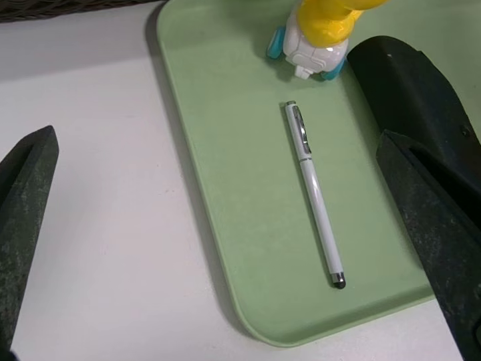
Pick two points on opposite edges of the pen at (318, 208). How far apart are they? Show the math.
Real size: about 13.9 cm
Edges: (289, 101), (341, 288)
Apparent size = sqrt((341 - 289)^2 + (288 - 101)^2) = 194 px
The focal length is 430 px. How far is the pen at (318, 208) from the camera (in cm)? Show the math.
Distance from the camera = focal length * real size / apparent size = 430 * 13.9 / 194 = 30.8 cm
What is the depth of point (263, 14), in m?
0.358
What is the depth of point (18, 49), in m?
0.318
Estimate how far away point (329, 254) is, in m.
0.297
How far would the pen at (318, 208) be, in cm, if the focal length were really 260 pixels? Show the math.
Distance from the camera = focal length * real size / apparent size = 260 * 13.9 / 194 = 18.6 cm
